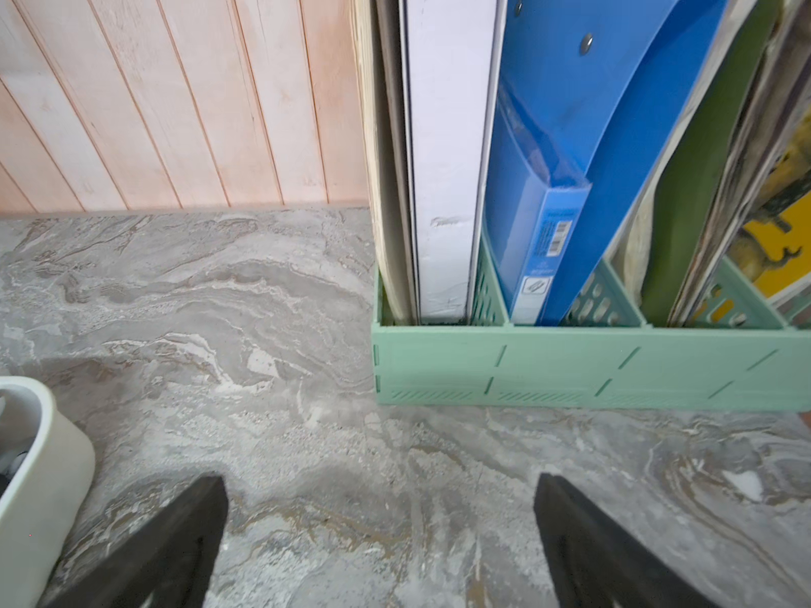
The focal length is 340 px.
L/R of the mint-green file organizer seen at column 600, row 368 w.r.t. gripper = right
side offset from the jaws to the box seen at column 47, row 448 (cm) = left 19.6
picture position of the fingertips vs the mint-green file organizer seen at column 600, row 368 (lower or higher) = lower
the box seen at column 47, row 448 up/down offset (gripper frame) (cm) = down 7.3
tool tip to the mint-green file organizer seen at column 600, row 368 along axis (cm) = 12.2
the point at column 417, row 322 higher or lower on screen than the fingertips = higher
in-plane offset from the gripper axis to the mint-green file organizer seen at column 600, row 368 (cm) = right 14.3 and down 5.1
